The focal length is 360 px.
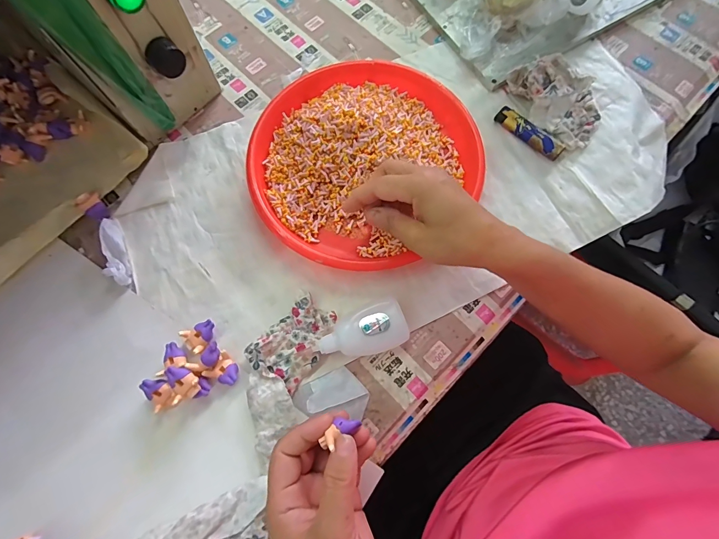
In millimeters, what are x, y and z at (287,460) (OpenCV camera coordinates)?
(-52, 137, 262)

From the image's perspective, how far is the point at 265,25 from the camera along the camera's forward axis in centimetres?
44.3

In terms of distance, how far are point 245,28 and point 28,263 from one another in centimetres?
36.3

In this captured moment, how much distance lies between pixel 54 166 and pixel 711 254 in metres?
0.909

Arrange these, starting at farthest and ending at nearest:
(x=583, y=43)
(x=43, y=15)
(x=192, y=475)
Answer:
(x=583, y=43) → (x=192, y=475) → (x=43, y=15)

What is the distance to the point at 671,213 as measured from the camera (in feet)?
1.991

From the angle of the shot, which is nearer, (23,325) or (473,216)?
(473,216)

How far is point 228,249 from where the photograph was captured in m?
0.366

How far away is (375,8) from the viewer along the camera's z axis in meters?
0.450

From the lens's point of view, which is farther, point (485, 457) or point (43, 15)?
point (485, 457)

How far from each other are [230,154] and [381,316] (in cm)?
24.7

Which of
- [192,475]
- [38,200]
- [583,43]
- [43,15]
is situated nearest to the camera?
[43,15]

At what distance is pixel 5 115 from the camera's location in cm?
37.0

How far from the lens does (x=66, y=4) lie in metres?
0.248

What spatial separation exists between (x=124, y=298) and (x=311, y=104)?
0.912 ft

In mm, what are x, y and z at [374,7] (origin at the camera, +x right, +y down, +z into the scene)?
(19, -337, 450)

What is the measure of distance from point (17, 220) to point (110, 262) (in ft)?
0.367

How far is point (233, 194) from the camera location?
384 mm

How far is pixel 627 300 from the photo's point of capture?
0.301 metres

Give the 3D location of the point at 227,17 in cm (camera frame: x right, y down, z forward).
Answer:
(-17.0, -32.4, 44.6)

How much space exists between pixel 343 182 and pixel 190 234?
6.62 inches

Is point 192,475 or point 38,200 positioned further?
point 38,200

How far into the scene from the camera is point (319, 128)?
359mm
